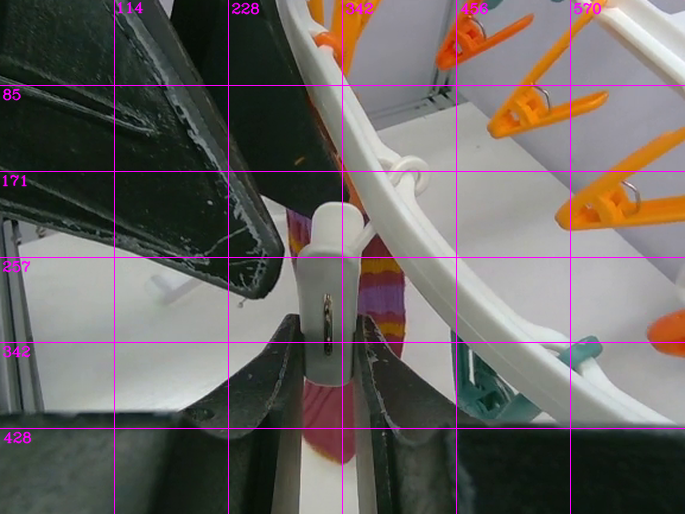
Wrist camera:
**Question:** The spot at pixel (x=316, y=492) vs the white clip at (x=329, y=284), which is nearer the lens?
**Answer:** The white clip at (x=329, y=284)

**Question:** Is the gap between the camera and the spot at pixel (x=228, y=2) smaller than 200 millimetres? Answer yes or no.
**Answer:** Yes

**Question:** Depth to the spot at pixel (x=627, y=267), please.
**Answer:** 584 millimetres

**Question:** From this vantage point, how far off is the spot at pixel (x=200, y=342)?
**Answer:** 497 millimetres

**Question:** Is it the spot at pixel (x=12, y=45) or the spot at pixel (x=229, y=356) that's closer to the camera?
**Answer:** The spot at pixel (x=12, y=45)

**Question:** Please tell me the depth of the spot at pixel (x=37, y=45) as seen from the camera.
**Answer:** 82 millimetres

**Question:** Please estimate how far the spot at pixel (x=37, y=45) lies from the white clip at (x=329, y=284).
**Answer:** 75 millimetres

